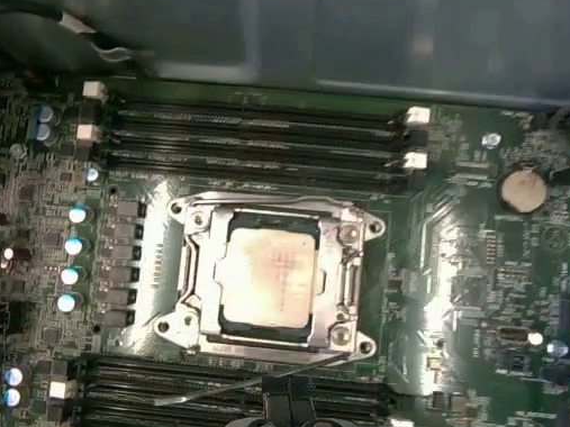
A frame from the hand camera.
**Judging by depth only, is the socket at pixel (268, 278) nearer to the viewer than pixel (234, 2)? Reply YES or NO.**
NO

**how far apart pixel (264, 148) and the socket at pixel (268, 278)**
From pixel (264, 148) to the socket at pixel (268, 278) it is 62 mm.

**Kindly provide the distance between pixel (146, 146) and the motherboard at pixel (464, 290).**
As the crow flies, pixel (146, 146) to the motherboard at pixel (464, 290) is 167 mm.

**Could you check if the motherboard at pixel (464, 290) is closer to the camera than 430 mm? Reply YES or NO.**
YES

**Camera-to-pixel (146, 146) range?**
The distance between the lens and pixel (146, 146) is 215 mm.

**Let me know whether pixel (354, 306) is farther from the camera than 100 mm. Reply YES or NO.**
YES

**Can you tell how far pixel (155, 47) is from the camera?**
The distance from the camera to pixel (155, 47) is 200 mm.

**What's the depth of pixel (264, 148) in this frame?**
From the viewpoint of this photo, pixel (264, 148) is 214 mm away.

